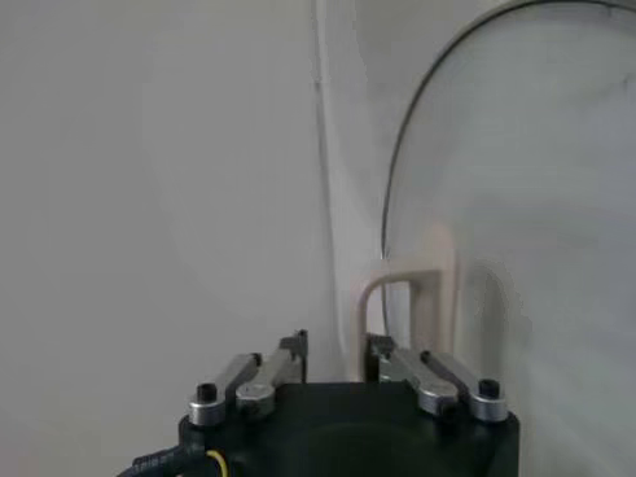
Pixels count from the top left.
1. Depth check: which is nearer the camera, the spot at (23, 355) or the spot at (543, 223)? Format: JSON
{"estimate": "spot at (543, 223)"}
2. Guess how far the spot at (178, 336) is from the lens. (in mm) Format: JSON
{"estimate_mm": 563}
3. The spot at (507, 70) vs the spot at (70, 307): is the first one farther from the camera? Format: JSON
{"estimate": false}
4. Please tell me the depth of the spot at (198, 254) as seen from the camera. (in mm) Format: JSON
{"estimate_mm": 544}
5. For this image, is the spot at (232, 105) less than 800 mm away from the camera? Format: JSON
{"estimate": true}
6. distance the spot at (507, 70) and the spot at (23, 355)
(in mm) Format: JSON
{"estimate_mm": 612}
7. distance from the spot at (178, 336) to the spot at (543, 223)? (in mm) Format: JSON
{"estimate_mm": 498}
